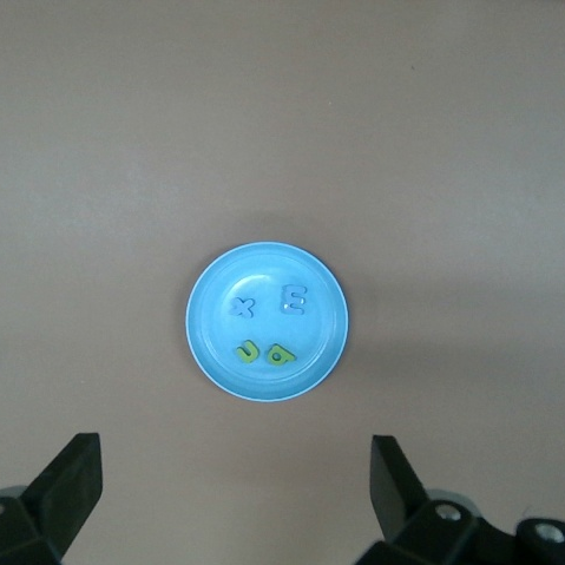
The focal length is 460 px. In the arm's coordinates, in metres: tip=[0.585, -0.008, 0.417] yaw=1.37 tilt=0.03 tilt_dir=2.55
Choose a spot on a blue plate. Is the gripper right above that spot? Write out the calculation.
Blue plate: pixel (267, 307)
Going straight down, the gripper lands at: (253, 316)
Error right in the image ≈ 0.018 m
Error up in the image ≈ 0.012 m
Image right, in the arm's axes = (cos(yaw), sin(yaw)) = (cos(1.37), sin(1.37)) = (0.199, 0.980)
Image up, in the arm's axes = (-sin(yaw), cos(yaw)) = (-0.980, 0.199)
Move = error right × image right + error up × image up = 0.018 × (0.199, 0.980) + 0.012 × (-0.980, 0.199) = (-0.008, 0.020) m
New position = tip + move = (0.585, -0.008) + (-0.008, 0.020) = (0.577, 0.012) m
Length of the move = √((-0.008)² + 0.020²) = 0.022 m
Lined up (within 0.02 m)? 0.022 ≥ 0.02, so no
